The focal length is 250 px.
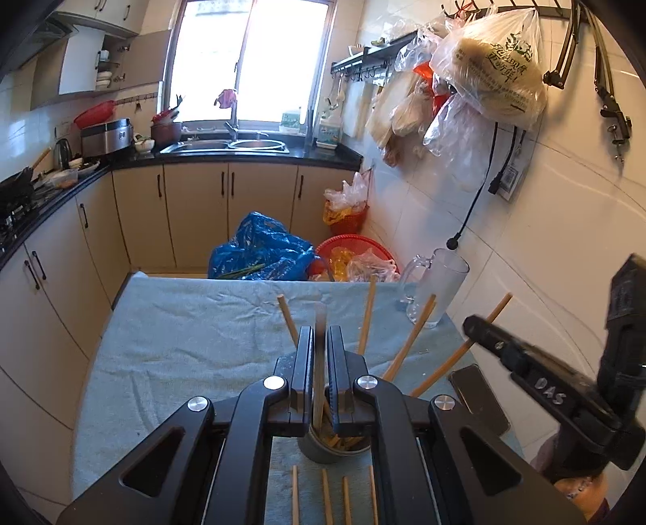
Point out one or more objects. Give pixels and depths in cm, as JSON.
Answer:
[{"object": "blue bag", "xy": [259, 253], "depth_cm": 79.9}, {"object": "blue-grey tablecloth", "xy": [182, 335], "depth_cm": 35.5}, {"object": "grey holder cup", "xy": [323, 450], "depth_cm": 20.0}]

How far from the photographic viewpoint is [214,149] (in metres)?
1.160

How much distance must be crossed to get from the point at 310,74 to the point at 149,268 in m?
1.767

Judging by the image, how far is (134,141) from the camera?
3.596 ft

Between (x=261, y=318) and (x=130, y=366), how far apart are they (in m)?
0.249

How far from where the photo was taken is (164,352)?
0.319 m

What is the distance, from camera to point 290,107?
59.78 inches

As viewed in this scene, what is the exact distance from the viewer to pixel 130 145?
1.045m

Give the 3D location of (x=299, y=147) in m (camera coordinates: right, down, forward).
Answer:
(-0.136, -0.779, 1.449)

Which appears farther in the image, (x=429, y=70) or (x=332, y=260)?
(x=332, y=260)

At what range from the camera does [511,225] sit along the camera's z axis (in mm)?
455

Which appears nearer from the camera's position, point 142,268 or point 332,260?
point 332,260

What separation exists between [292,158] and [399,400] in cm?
129.5

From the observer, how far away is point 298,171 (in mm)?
1242

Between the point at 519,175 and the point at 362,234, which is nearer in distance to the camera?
the point at 519,175

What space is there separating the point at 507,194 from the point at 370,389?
0.608 metres

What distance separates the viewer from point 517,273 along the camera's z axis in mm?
442

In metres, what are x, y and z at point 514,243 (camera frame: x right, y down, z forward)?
(0.452, -0.060, 0.450)
